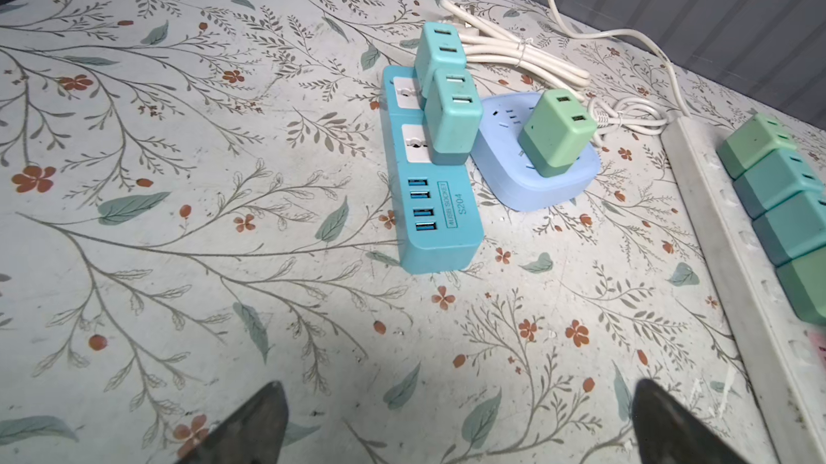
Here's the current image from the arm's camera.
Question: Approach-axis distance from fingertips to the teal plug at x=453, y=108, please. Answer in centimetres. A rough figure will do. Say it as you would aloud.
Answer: Fifteen centimetres.

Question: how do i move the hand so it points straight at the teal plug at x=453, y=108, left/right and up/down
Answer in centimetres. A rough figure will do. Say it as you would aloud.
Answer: Left: zero centimetres; up: four centimetres.

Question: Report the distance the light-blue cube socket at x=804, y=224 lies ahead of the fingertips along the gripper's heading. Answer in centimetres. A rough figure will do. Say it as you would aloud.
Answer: Sixteen centimetres.

